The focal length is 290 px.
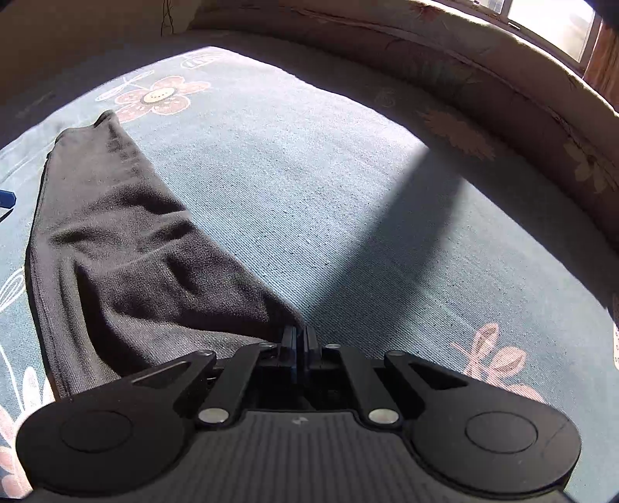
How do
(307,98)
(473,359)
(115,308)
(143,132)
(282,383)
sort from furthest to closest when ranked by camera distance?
(307,98) → (143,132) → (473,359) → (115,308) → (282,383)

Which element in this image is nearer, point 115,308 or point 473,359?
point 115,308

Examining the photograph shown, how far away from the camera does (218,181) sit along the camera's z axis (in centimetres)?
23.9

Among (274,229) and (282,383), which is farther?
(274,229)

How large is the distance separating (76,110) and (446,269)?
57.3 centimetres

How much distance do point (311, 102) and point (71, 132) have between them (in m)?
0.327

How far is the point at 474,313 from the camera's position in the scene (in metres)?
0.196

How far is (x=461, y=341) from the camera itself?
0.182 m

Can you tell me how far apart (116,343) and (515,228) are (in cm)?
37.7

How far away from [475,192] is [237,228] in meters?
0.267

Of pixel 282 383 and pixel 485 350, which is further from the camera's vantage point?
pixel 485 350

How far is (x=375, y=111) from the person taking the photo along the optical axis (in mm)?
366

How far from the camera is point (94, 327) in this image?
0.425 feet

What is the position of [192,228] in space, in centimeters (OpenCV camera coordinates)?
(-6.9, -2.4, 17.1)

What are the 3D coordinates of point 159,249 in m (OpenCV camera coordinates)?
(-0.087, -0.010, 0.160)

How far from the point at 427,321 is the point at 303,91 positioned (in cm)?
36.0

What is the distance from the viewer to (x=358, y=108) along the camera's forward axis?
0.359 metres

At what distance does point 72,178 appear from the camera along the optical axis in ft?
0.706

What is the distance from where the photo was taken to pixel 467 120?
430mm

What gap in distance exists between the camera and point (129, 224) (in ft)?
0.621

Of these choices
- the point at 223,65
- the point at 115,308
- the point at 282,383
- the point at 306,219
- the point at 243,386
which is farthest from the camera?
the point at 223,65

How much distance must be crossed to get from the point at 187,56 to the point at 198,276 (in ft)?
1.928

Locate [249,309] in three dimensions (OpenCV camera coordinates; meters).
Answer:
(-0.028, 0.023, 0.151)
